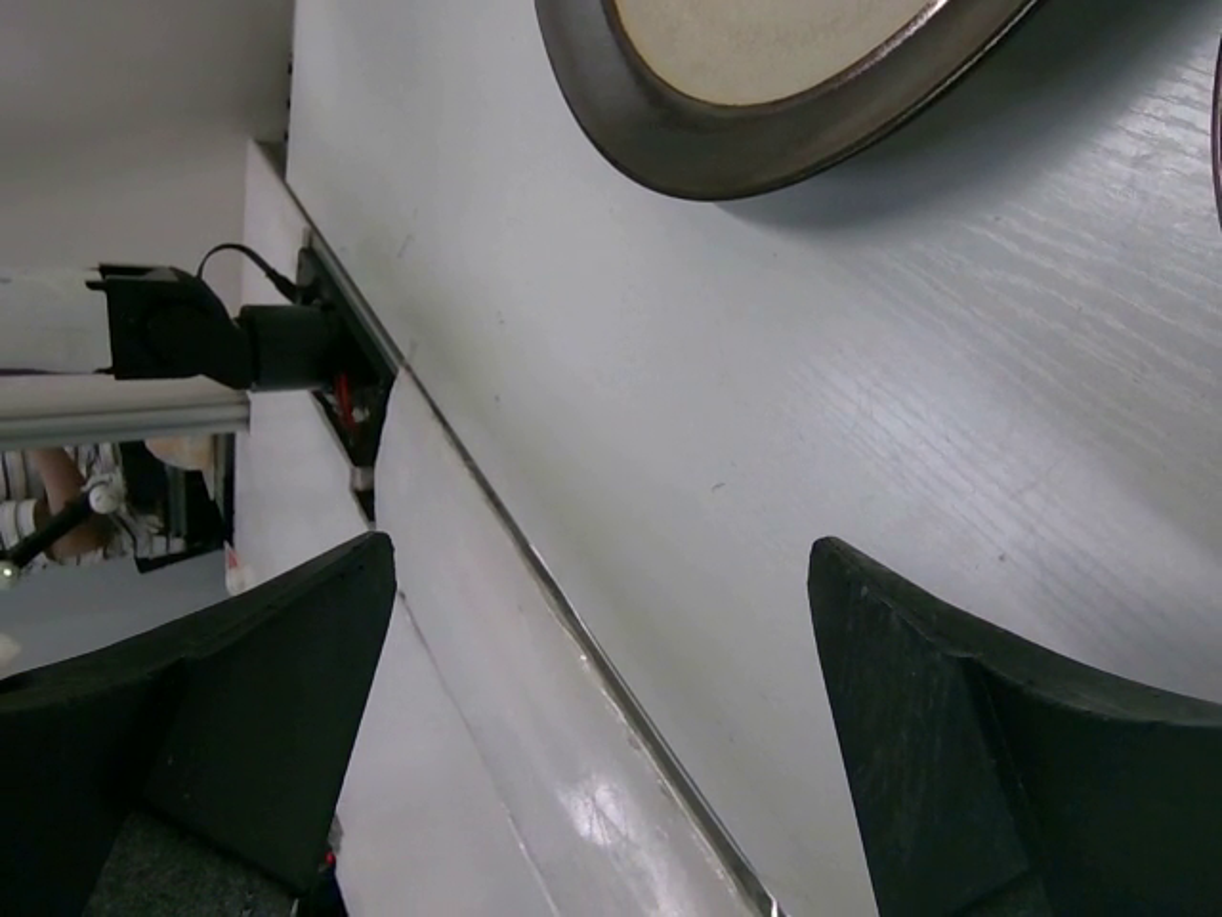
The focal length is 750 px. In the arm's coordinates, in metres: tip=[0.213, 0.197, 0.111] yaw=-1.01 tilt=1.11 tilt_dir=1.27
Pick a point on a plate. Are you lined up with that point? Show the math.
Plate: pixel (715, 100)
Spot straight below the gripper: (890, 494)
Error right in the image ≈ -0.048 m
Error up in the image ≈ 0.113 m
Image right, in the arm's axes = (cos(yaw), sin(yaw)) = (cos(-1.01), sin(-1.01)) = (0.532, -0.847)
Image up, in the arm's axes = (-sin(yaw), cos(yaw)) = (0.847, 0.532)
Move = error right × image right + error up × image up = -0.048 × (0.532, -0.847) + 0.113 × (0.847, 0.532) = (0.070, 0.101) m
Target = tip + move = (0.213, 0.197) + (0.070, 0.101) = (0.283, 0.298) m
Distance to move = √(0.070² + 0.101²) = 0.123 m
Lined up (within 0.02 m)? 0.123 ≥ 0.02, so no
